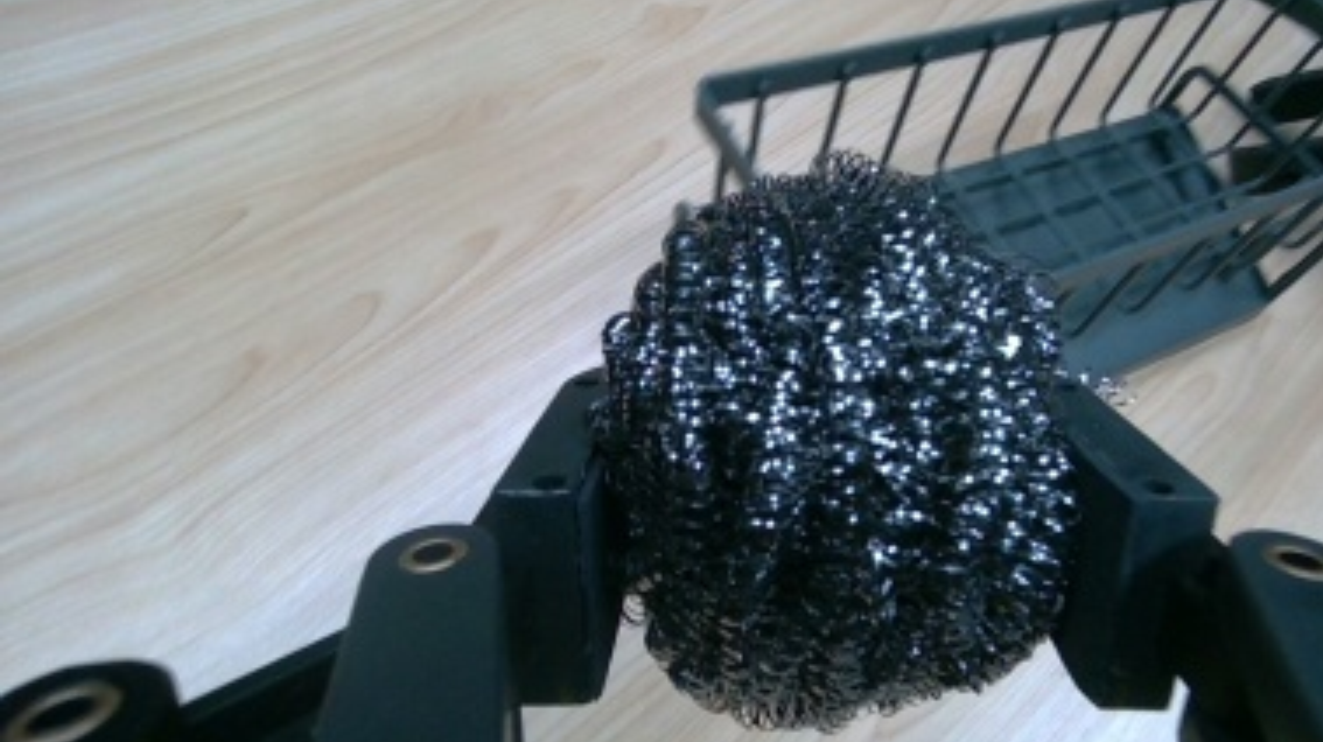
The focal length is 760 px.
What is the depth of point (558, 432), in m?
0.086
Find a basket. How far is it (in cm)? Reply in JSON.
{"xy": [1153, 131], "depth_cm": 30.8}
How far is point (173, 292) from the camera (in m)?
0.262
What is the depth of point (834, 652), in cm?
7.4
